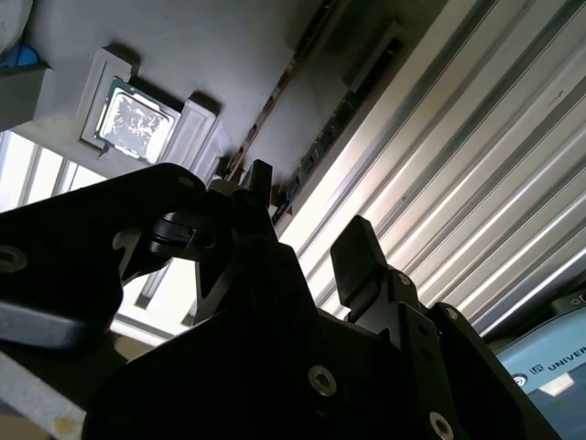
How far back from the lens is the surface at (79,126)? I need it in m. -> 0.196 metres
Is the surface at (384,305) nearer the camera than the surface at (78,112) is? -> Yes
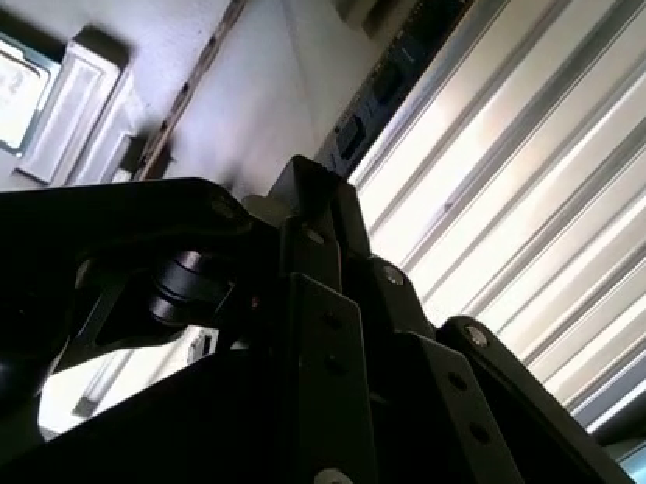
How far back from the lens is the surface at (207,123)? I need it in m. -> 0.212 metres
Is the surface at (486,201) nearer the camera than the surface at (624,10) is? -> No
